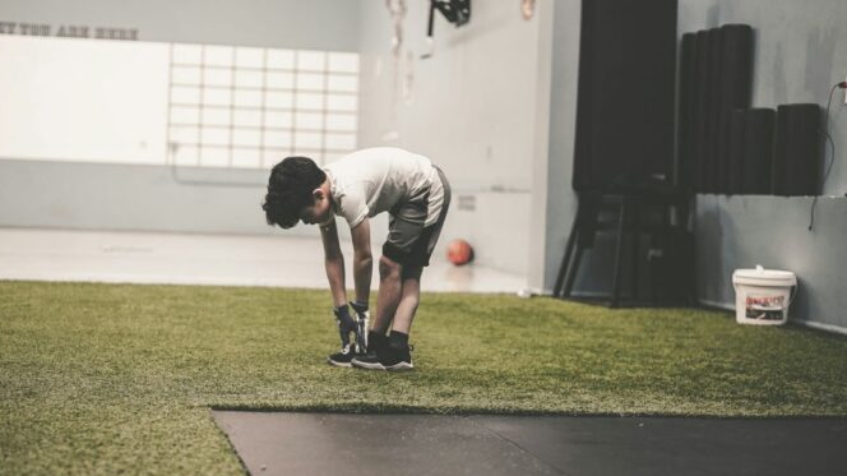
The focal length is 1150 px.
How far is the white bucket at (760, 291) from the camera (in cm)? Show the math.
Opposite edges: (732, 283), (797, 283)
Physical size ≈ 29.6 cm
Size in pixels = 797 − 732 = 65 px
Distance = focal length × physical size / size in pixels = 1150 × 29.6 / 65 = 523.7 cm
